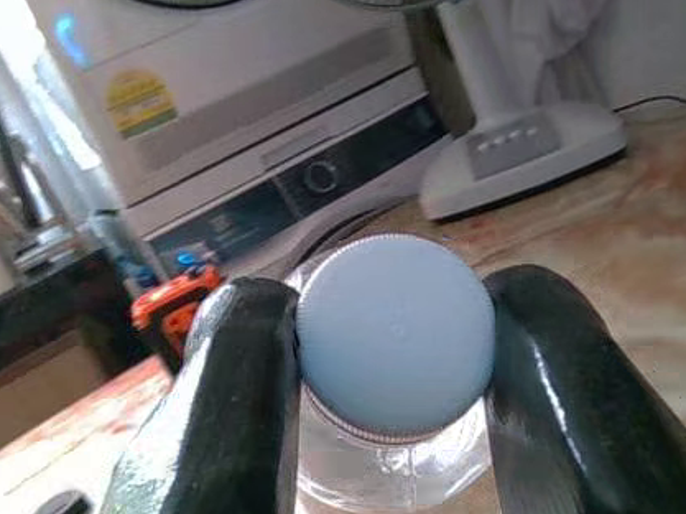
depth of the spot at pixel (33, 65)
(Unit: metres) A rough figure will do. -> 1.05 metres
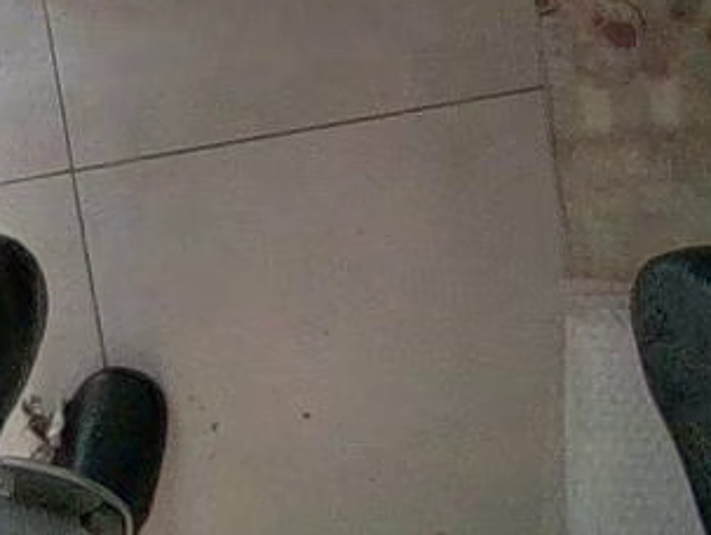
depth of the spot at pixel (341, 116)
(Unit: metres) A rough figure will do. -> 0.65 metres
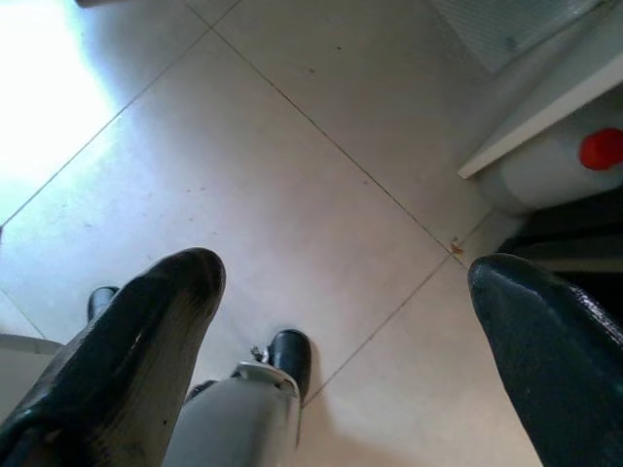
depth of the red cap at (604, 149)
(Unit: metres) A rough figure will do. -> 0.44 metres
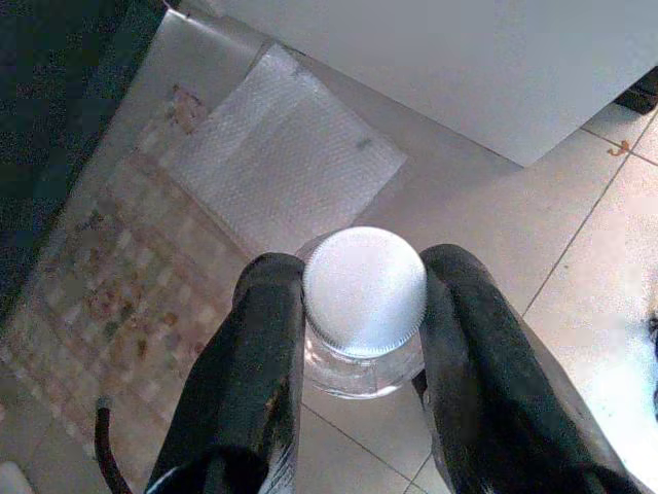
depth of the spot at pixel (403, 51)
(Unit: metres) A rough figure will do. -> 0.47 metres
